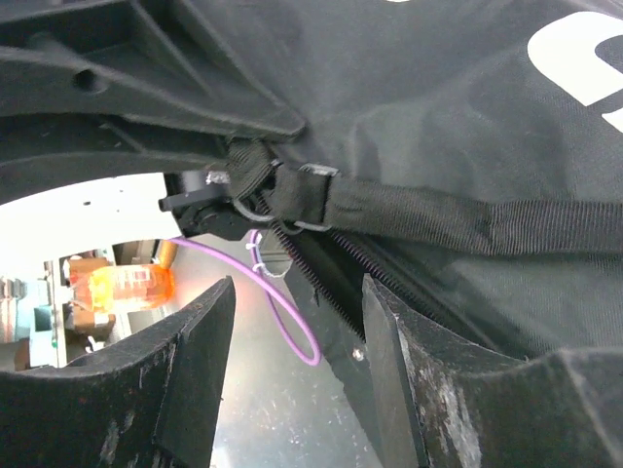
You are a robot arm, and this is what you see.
Q: Is the gripper more to the left than the strap at (438, 218) is? Return a boolean.
A: true
Q: Along the approach vector, what's the offset from the TCP to the strap at (438, 218) in centimetres? Just the number.
A: 0.6
